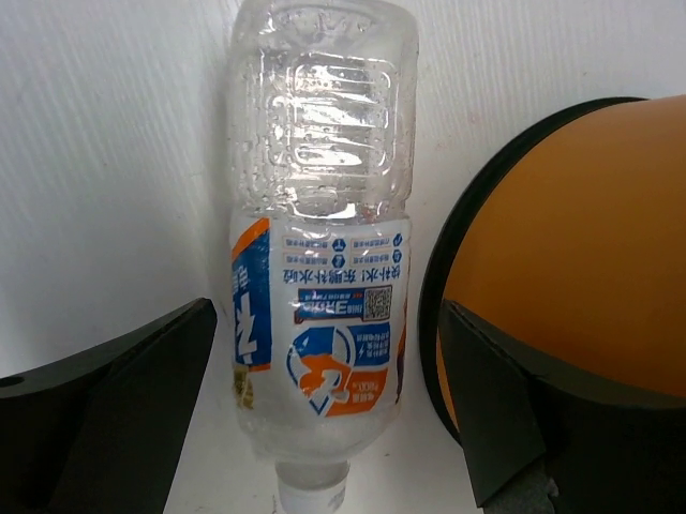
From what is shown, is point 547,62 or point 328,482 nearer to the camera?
point 328,482

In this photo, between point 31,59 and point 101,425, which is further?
point 31,59

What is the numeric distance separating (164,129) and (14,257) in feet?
0.25

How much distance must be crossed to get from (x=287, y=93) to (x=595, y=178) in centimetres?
11.4

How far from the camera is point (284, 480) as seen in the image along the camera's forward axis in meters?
0.17

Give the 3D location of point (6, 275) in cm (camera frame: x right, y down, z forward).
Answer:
(-13.3, 0.5, 16.4)

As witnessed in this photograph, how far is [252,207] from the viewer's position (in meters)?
0.13

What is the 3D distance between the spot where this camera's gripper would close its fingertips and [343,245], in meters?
0.03

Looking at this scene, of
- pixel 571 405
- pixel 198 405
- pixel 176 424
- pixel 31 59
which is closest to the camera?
pixel 571 405

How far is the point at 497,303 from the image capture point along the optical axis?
167mm

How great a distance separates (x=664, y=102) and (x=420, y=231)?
0.11m

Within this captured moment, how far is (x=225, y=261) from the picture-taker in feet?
0.61

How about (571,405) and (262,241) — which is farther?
(262,241)

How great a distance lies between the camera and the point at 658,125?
150 millimetres

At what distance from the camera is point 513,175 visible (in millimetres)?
193

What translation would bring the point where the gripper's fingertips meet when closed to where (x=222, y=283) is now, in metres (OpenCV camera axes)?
(-0.048, -0.008, 0.038)

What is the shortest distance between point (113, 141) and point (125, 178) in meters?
0.01

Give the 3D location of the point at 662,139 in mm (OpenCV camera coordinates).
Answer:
(110, -43, 142)

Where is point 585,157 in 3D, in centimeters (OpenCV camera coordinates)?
(9.6, -4.2, 16.5)

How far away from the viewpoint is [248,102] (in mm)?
119

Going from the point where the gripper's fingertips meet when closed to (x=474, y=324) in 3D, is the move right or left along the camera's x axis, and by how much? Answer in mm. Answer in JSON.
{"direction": "right", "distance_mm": 44}

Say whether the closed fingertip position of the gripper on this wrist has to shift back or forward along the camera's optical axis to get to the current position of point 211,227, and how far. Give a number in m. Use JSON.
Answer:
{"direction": "forward", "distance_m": 0.031}

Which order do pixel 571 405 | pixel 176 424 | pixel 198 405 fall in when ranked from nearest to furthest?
pixel 571 405
pixel 176 424
pixel 198 405

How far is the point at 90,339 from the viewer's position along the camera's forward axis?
0.18m

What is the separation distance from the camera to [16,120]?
0.505ft

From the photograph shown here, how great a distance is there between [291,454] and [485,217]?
13.0cm

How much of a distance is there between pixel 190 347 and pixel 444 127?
0.487 ft
